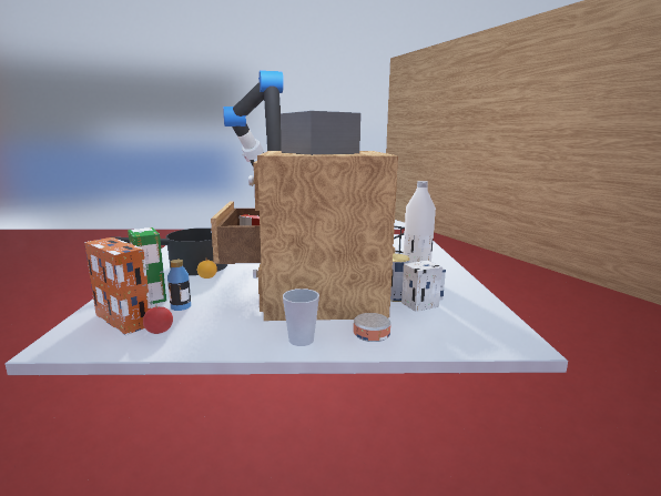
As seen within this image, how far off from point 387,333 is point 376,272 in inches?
5.94

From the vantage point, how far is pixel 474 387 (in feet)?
7.180

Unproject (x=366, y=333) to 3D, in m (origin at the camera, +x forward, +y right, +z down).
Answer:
(0.878, 0.079, 0.188)

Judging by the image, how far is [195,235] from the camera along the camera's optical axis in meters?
1.438

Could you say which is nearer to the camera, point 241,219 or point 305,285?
point 305,285

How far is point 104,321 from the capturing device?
0.961 m

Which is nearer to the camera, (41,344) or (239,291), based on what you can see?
(41,344)

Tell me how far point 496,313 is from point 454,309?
10.4 centimetres

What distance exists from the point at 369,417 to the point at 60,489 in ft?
4.302

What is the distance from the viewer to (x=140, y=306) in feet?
2.989

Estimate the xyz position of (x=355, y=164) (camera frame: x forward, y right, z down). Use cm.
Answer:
(88.8, 5.6, -18.7)

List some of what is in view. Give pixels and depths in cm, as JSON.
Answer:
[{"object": "box", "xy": [321, 132], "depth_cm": 91.3}, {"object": "bottle", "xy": [179, 286], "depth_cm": 101.0}]

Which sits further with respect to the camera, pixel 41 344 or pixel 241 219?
pixel 241 219

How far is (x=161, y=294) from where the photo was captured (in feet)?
3.512

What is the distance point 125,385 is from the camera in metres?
2.153

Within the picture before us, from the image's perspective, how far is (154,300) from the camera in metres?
1.064

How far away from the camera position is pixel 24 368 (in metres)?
0.787

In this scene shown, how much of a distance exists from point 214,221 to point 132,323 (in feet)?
0.985
